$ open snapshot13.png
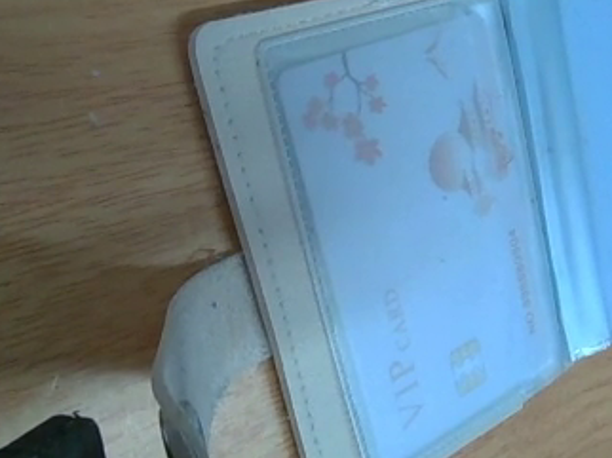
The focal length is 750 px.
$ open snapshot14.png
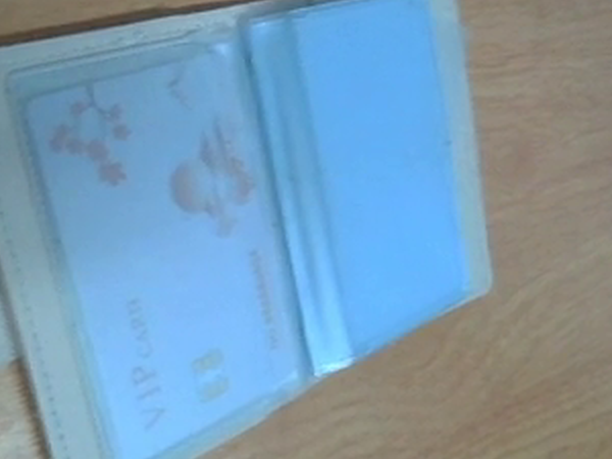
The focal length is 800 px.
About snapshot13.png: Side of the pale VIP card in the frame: right.
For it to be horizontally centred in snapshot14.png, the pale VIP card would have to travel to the right.
